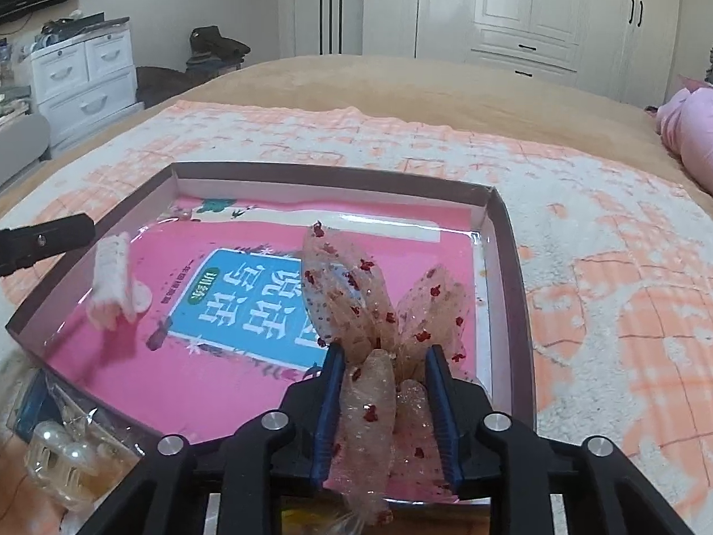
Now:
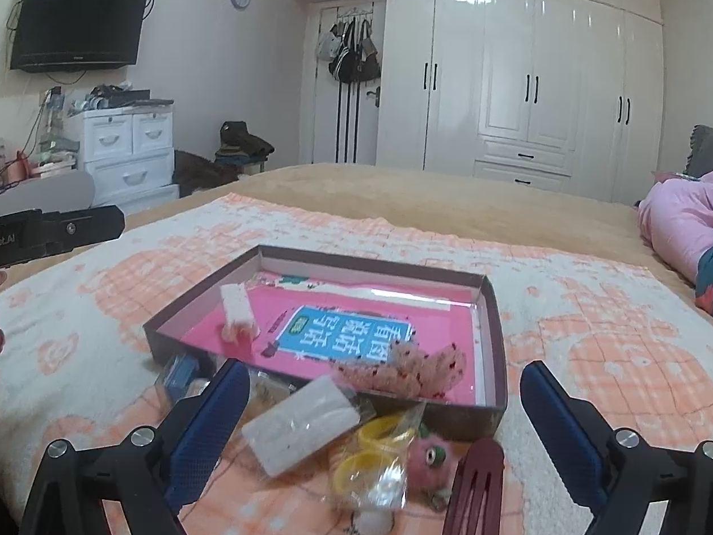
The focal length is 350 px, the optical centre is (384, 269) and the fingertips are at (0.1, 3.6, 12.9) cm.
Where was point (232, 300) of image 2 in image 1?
[104, 266]
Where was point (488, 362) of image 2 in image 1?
[500, 342]
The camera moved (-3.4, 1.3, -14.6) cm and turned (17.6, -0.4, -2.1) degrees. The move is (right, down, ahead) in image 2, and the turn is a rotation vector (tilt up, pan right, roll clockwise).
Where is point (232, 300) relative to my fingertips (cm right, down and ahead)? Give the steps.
Match in image 1: (104, 266)
Lens distortion: too large to triangulate
Depth ≈ 31.2 cm
Right of the camera ≈ -14.6 cm
Down from the camera ≈ 3.0 cm
From the fingertips = (right, down, depth) - fingertips = (-14.6, 3.0, 31.2) - (0.1, 3.6, 12.9) = (-14.7, -0.6, 18.3) cm
Between the fingers? no
